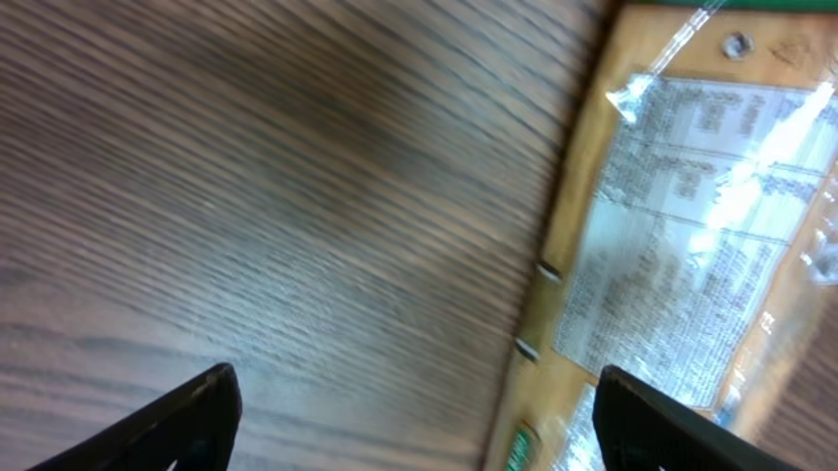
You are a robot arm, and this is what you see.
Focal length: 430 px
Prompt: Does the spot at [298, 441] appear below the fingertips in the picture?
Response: yes

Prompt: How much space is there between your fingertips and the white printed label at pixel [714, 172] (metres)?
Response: 0.085

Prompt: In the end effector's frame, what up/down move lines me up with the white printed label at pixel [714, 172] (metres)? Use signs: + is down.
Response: -0.044

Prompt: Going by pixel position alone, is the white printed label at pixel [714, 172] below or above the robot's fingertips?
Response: above

